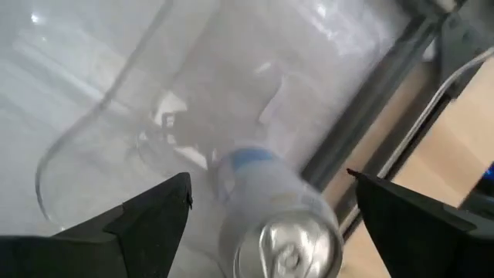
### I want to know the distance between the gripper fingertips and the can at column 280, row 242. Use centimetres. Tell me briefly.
The fingertips are 3.3 cm from the can at column 280, row 242.

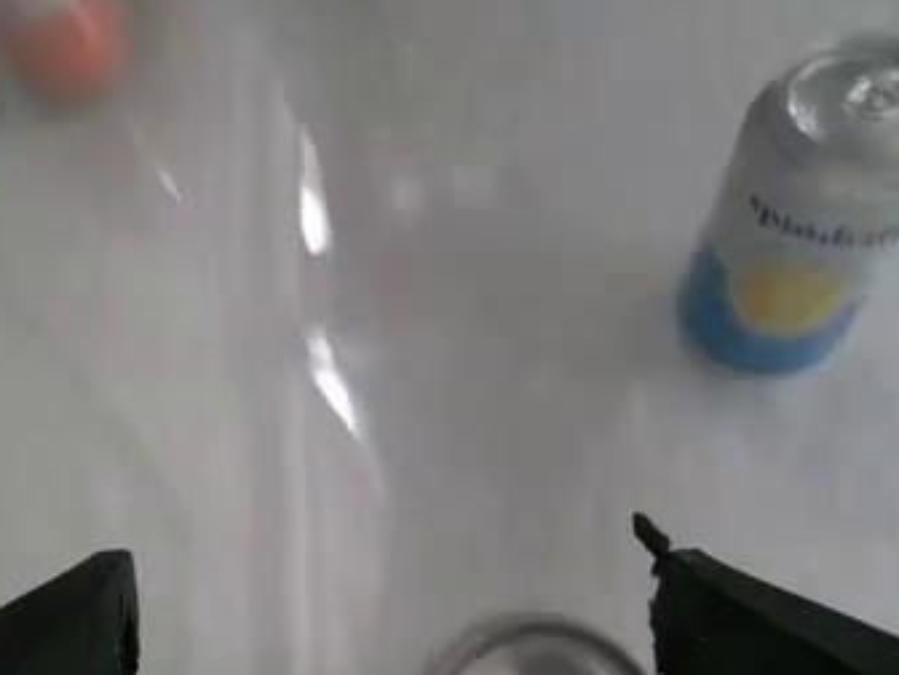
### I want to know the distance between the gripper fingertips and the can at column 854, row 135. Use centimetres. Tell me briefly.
The fingertips are 25.1 cm from the can at column 854, row 135.

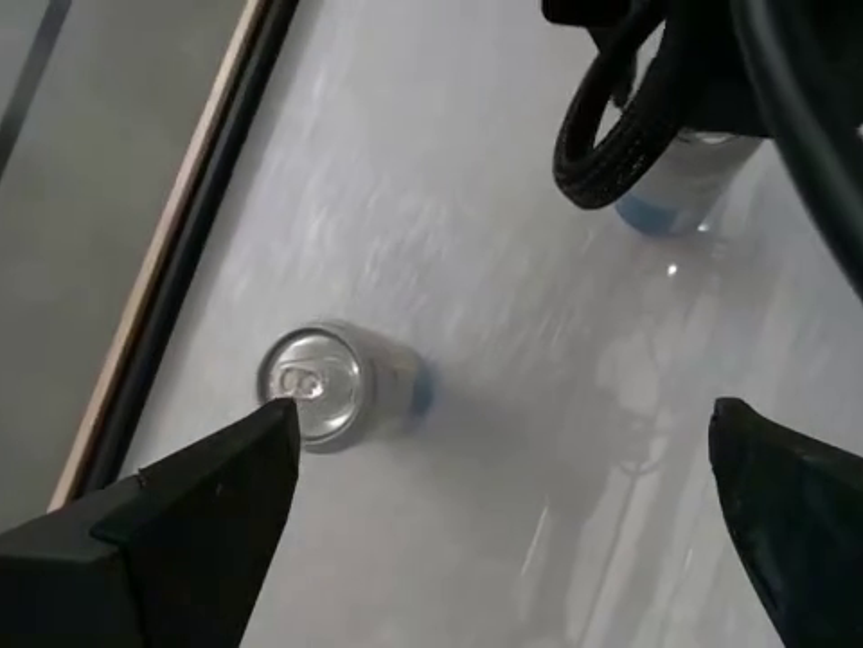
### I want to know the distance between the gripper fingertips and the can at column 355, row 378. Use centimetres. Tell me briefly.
The fingertips are 16.5 cm from the can at column 355, row 378.

